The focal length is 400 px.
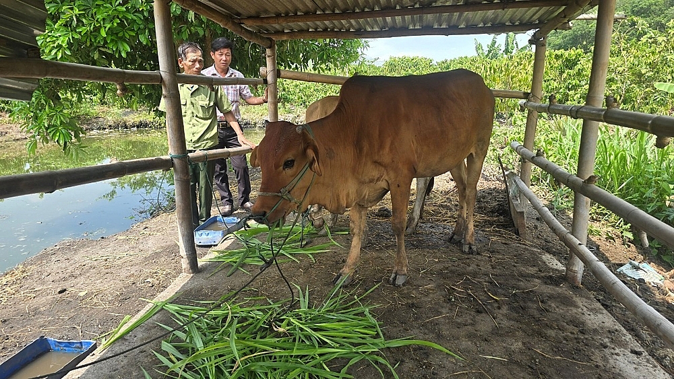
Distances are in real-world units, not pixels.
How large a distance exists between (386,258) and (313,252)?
73cm

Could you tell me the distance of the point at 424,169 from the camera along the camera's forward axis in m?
3.59

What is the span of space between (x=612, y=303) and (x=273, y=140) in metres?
2.91

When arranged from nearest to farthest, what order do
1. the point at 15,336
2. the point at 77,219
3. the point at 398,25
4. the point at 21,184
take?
the point at 21,184 → the point at 15,336 → the point at 398,25 → the point at 77,219

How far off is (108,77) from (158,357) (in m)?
1.93

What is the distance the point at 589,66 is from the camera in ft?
35.7

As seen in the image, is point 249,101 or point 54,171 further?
point 249,101

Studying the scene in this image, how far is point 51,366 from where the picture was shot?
2430 mm

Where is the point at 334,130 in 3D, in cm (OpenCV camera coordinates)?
(-2, -45, 307)

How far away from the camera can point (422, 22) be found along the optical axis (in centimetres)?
484

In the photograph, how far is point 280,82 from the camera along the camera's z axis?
19.0 meters

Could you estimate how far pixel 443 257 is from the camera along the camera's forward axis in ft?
12.8

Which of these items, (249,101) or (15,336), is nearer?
(15,336)

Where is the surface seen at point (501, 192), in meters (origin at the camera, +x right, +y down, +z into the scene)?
(2.46, 0.04, 5.93)

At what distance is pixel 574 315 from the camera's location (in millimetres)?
2779

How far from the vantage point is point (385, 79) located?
3.56m

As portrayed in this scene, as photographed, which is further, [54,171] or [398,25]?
[398,25]

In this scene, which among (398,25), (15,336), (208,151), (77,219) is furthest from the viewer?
(77,219)

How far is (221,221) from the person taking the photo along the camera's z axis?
509cm

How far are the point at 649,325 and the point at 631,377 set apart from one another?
368 millimetres

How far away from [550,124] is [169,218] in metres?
7.34

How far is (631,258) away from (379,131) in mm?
3168

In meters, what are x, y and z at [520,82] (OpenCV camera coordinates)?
(5.49, -3.21, 11.84)
